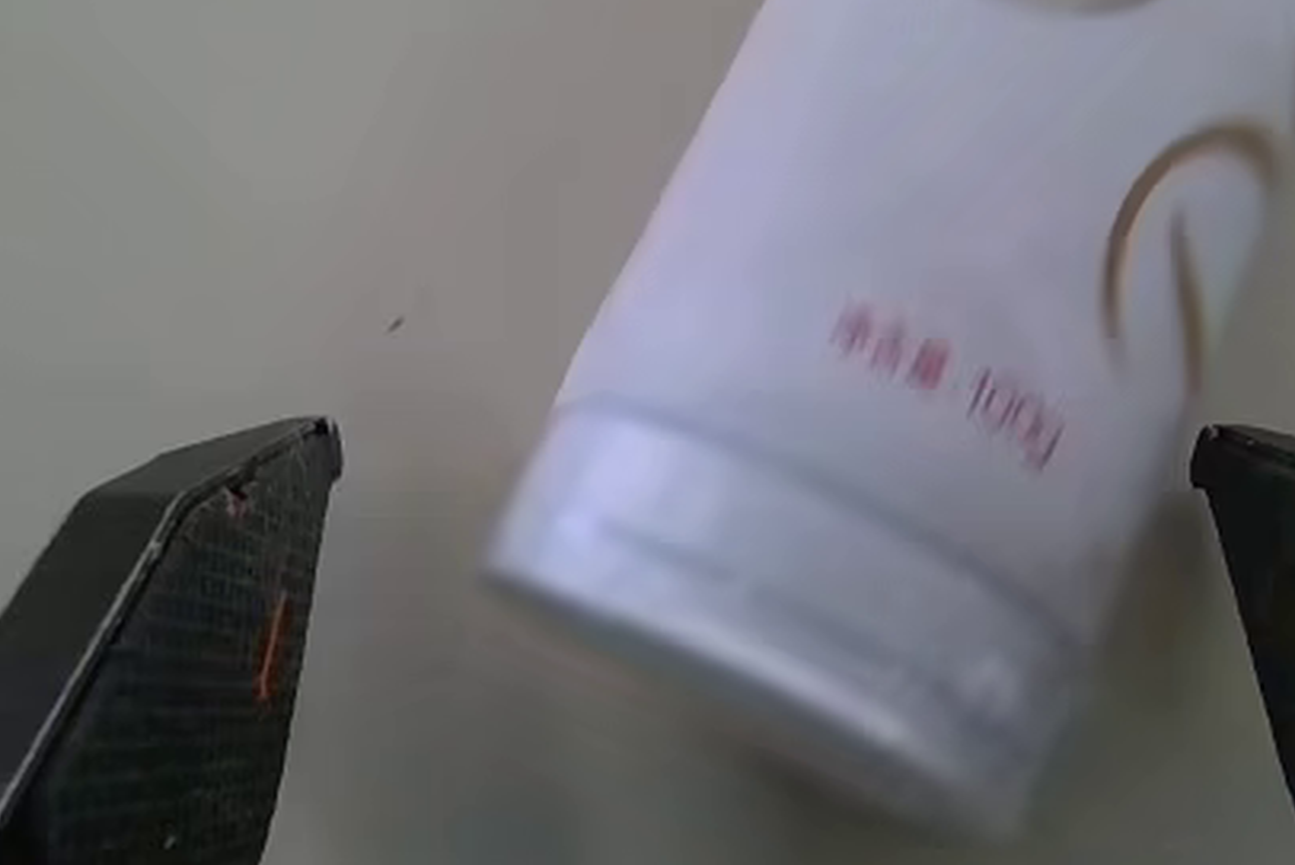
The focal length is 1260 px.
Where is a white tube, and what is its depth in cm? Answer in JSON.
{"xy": [999, 167], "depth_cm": 9.1}
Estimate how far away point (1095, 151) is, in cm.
9.3
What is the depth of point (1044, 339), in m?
0.091
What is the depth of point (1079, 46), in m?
0.094
